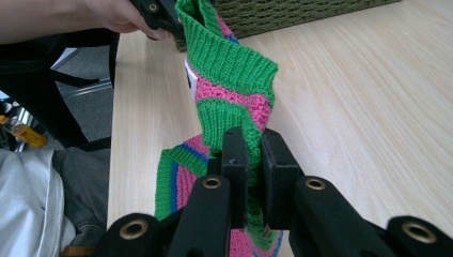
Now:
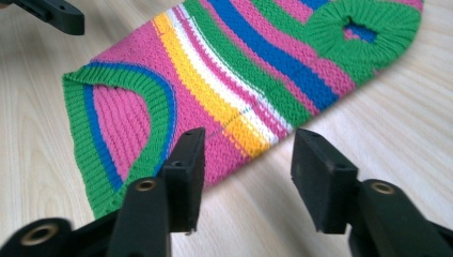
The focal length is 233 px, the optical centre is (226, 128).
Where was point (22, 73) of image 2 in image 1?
[165, 103]
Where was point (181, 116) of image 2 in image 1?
hidden
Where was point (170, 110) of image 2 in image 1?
hidden
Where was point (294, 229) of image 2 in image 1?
out of view
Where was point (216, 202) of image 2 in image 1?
out of view
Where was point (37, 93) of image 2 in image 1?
[175, 127]
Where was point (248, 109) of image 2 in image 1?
hidden
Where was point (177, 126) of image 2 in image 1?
hidden
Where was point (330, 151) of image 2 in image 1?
on the gripper
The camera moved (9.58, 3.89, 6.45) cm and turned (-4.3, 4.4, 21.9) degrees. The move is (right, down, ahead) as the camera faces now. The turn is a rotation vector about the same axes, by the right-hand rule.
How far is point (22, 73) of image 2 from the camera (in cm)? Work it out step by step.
In image 1: (165, 103)
Lens distortion: small
Corrected for the turn = (165, 103) rotated by (4.3, -4.4, -21.9) degrees = (137, 114)
Disparity in x = 137 - 22 = 115 px
Pixels from centre = 137 - 226 = -89 px
Depth = (focal length * move right - pixels from centre * move ahead) / disparity = (233 * 9.58 - (-89) * 6.45) / 115 = (2232.14 - (-574.05)) / 115 = 2806.19 / 115 = 24.4 cm
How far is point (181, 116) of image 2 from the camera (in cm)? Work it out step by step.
In image 1: hidden, so can't triangulate
Depth by eye ≈ 16.1 cm
